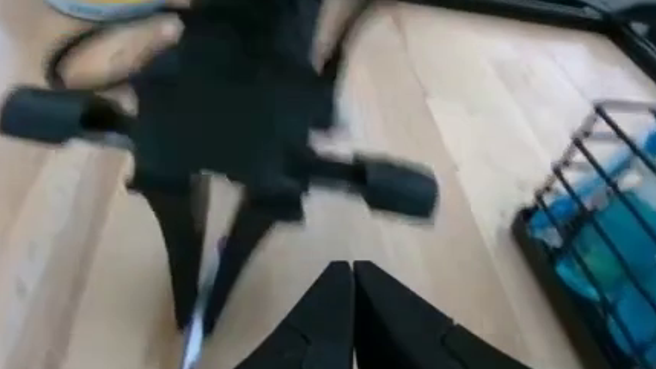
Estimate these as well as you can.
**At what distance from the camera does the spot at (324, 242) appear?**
Around 11.6 in.

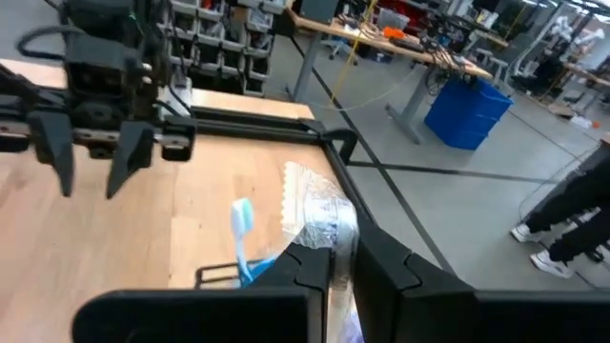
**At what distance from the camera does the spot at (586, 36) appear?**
Around 176.2 in.

